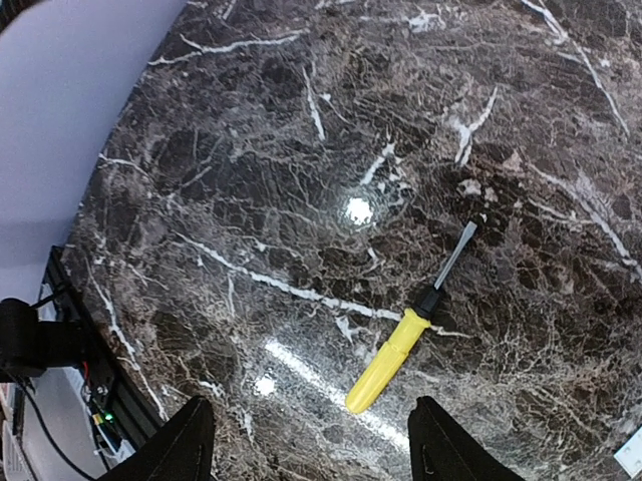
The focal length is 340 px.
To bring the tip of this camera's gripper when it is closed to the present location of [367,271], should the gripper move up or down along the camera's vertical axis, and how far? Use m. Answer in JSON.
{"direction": "up", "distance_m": 0.031}

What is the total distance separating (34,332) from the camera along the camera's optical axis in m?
0.307

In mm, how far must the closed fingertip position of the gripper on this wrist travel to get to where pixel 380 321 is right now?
142

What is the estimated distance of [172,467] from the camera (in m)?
0.063

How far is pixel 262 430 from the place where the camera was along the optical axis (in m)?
0.253

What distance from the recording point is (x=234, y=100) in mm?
330

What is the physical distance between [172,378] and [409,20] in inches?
16.02

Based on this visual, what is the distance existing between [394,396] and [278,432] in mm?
102

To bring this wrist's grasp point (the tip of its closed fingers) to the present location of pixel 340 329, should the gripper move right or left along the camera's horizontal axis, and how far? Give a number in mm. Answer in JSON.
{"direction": "right", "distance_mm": 20}

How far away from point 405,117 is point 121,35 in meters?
0.457

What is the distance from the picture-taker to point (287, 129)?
29.1 cm

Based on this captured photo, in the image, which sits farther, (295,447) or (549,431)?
(295,447)

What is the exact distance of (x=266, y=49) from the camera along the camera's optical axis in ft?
1.063

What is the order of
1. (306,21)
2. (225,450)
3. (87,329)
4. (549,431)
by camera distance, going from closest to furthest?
(549,431) < (225,450) < (306,21) < (87,329)

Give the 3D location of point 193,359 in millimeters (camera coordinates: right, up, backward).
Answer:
(-111, -111, -298)

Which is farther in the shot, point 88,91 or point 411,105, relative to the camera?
point 88,91

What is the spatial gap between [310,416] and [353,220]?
0.496ft

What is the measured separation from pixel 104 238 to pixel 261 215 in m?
0.261

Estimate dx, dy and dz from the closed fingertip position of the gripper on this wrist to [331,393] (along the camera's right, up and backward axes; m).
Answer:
(0.014, -0.059, -0.140)

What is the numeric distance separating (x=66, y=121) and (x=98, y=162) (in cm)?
8.7

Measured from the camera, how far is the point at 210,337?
0.292 m

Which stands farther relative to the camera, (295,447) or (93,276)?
(93,276)

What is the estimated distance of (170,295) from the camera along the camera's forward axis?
0.325 meters

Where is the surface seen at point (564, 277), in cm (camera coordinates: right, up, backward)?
(16.0, -2.3, -17.6)

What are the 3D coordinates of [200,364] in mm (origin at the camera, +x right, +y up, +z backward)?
(-103, -114, -293)

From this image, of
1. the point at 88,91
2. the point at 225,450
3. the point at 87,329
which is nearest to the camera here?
the point at 225,450

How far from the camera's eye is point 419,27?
0.815ft
